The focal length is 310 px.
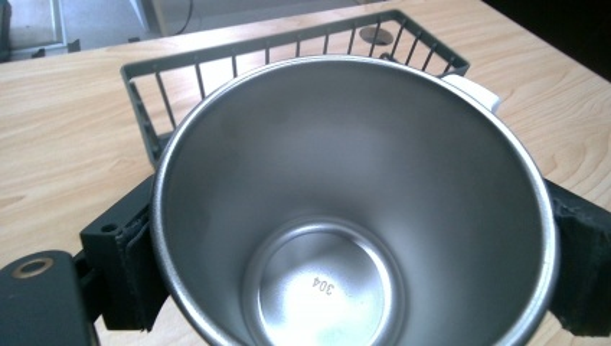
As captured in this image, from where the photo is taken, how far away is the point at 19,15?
5.034 feet

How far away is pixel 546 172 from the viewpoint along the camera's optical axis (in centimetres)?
31.5

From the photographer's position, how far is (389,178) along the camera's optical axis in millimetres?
103

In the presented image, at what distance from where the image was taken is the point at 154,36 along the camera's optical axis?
1519mm

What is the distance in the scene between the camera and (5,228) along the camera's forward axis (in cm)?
23.4

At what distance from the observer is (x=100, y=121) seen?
304 mm

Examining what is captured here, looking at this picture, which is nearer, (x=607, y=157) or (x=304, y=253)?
(x=304, y=253)

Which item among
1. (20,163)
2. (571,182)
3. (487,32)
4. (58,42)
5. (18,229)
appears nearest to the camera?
(18,229)

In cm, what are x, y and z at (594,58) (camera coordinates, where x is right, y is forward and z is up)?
(89.2, 96.2, 35.5)

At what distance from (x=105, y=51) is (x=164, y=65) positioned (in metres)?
0.227

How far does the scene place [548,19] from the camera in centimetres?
102.6

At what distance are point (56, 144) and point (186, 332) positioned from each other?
8.39 inches

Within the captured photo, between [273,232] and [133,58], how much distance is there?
0.354 metres

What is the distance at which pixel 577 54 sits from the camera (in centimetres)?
99.4

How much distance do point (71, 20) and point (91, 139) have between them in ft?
5.716

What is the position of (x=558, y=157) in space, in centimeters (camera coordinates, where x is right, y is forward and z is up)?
(26.9, 33.0, 1.6)

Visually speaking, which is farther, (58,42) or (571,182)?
(58,42)

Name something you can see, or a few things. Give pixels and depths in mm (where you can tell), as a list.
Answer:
- basket (218, 61)
- white handle (470, 90)
- steel cup (353, 209): 115 mm
